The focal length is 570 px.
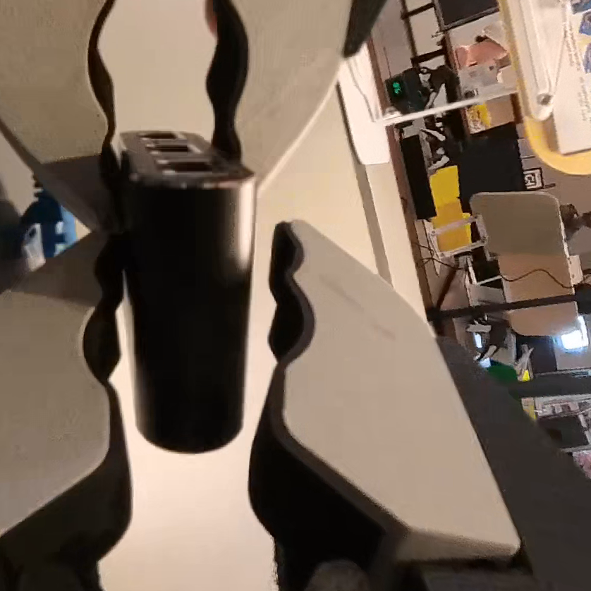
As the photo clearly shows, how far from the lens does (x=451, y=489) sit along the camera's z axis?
7.4cm

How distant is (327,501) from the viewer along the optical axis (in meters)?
0.071

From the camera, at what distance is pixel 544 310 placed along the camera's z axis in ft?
7.320

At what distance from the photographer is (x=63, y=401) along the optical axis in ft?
0.254

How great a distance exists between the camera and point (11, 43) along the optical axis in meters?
0.094

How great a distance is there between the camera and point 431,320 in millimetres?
1798
